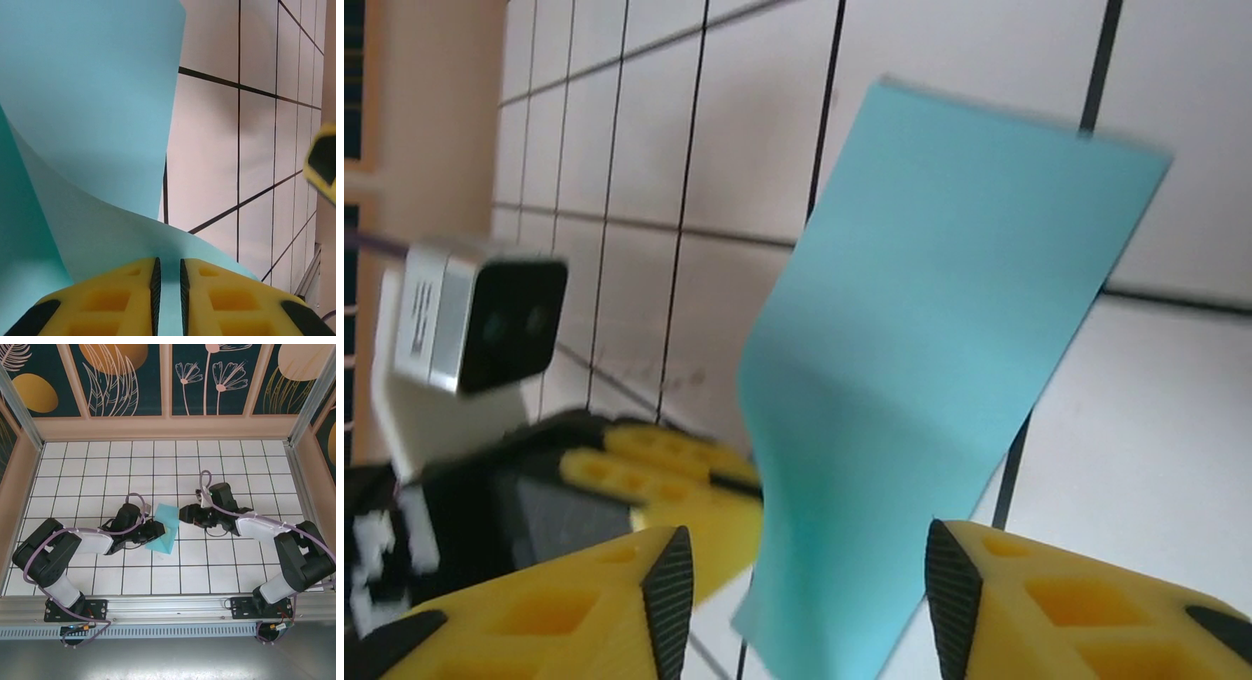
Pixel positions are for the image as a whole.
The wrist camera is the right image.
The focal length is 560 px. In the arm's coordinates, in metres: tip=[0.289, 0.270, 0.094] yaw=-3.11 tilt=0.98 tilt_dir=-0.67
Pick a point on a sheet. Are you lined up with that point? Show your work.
Sheet: at (941, 353)
Spot straight below the gripper: (1045, 491)
Offset right in the picture ~ -0.029 m
Offset up in the picture ~ 0.038 m
Picture right, in the arm's axes = (cos(yaw), sin(yaw)) = (cos(-3.11), sin(-3.11)) = (-1.000, -0.032)
Picture up, in the arm's axes = (-sin(yaw), cos(yaw)) = (0.032, -1.000)
Move = offset right * picture right + offset up * picture up = -0.029 * (-1.000, -0.032) + 0.038 * (0.032, -1.000) = (0.030, -0.037) m
Target = tip + move = (0.289, 0.270) + (0.030, -0.037) = (0.319, 0.233) m
Length of the move = sqrt(0.030**2 + (-0.037)**2) = 0.048 m
Lined up (within 0.02 m)? 0.048 >= 0.02, so no
